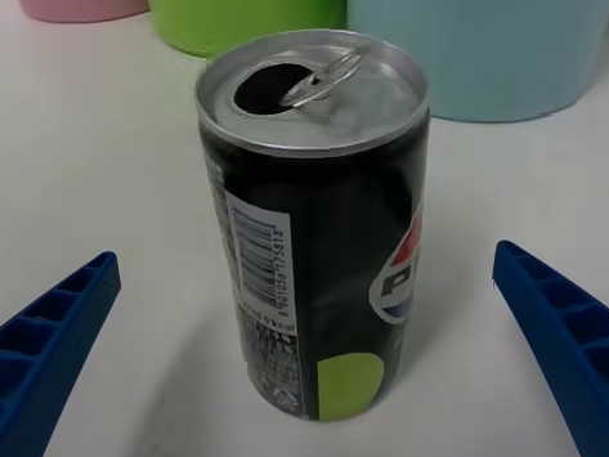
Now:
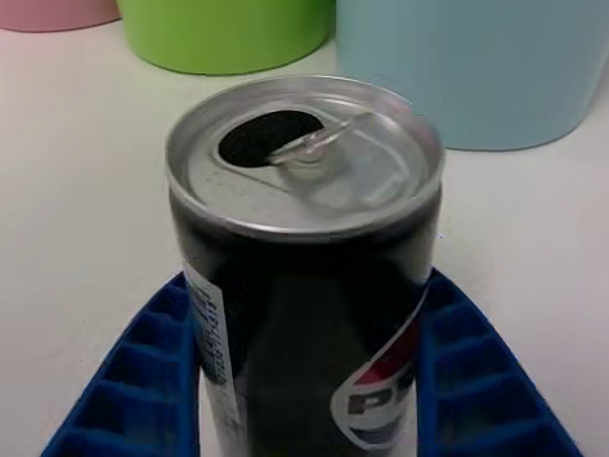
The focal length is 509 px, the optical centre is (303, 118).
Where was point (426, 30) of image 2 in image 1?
[430, 7]
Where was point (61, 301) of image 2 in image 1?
[102, 246]
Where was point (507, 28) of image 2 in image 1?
[504, 4]
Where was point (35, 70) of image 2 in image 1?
[72, 56]
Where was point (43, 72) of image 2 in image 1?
[79, 58]
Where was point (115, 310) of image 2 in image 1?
[149, 253]
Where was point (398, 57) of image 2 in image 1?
[405, 34]
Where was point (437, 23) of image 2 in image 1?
[439, 1]
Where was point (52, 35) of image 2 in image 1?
[86, 26]
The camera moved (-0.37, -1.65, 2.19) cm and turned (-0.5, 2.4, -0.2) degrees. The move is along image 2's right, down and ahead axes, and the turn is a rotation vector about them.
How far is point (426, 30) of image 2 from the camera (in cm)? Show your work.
In image 1: (430, 7)
Lens distortion: small
Corrected for the turn = (430, 7) rotated by (0.5, -2.4, 0.2) degrees = (408, 4)
Disparity in y = 4 - 30 = -26 px
Pixels from centre = 4 - 118 = -114 px
Depth = (focal length × move down - pixels from centre × move ahead) / disparity = (509 × (-1.65) - (-114) × 2.19) / (-26) = (-839.85 - (-249.66)) / (-26) = -590.19 / (-26) = 22.7 cm
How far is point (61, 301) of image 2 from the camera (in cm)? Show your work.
In image 1: (102, 246)
Lens distortion: small
Corrected for the turn = (102, 246) rotated by (0.5, -2.4, 0.2) degrees = (77, 243)
Disparity in y = 243 - 301 = -58 px
Pixels from centre = 243 - 118 = 125 px
Depth = (focal length × move down - pixels from centre × move ahead) / disparity = (509 × (-1.65) - 125 × 2.19) / (-58) = (-839.85 - 273.75) / (-58) = -1113.6 / (-58) = 19.2 cm
